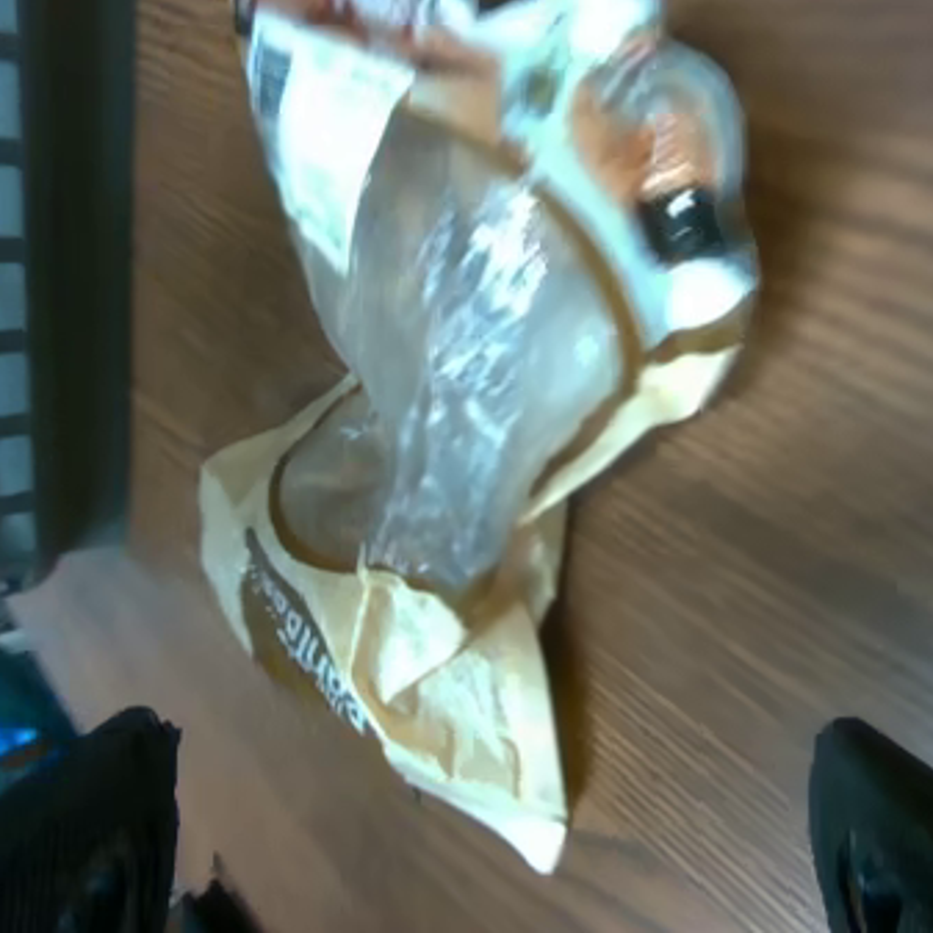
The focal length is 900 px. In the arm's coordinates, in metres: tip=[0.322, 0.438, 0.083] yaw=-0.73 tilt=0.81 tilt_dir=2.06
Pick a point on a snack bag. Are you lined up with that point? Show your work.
Snack bag: at (508, 142)
Where the gripper would land if lowered straight down: (880, 567)
Gap right in the image ≈ -0.048 m
Gap up in the image ≈ 0.071 m
Image right, in the arm's axes = (cos(yaw), sin(yaw)) = (cos(-0.73), sin(-0.73)) = (0.745, -0.667)
Image up, in the arm's axes = (-sin(yaw), cos(yaw)) = (0.667, 0.745)
Move = gap right * image right + gap up * image up = -0.048 * (0.745, -0.667) + 0.071 * (0.667, 0.745) = (0.012, 0.085) m
New position = tip + move = (0.322, 0.438) + (0.012, 0.085) = (0.334, 0.523) m
Length of the move = sqrt(0.012^2 + 0.085^2) = 0.086 m
Lined up (within 0.02 m)? 0.086 >= 0.02, so no
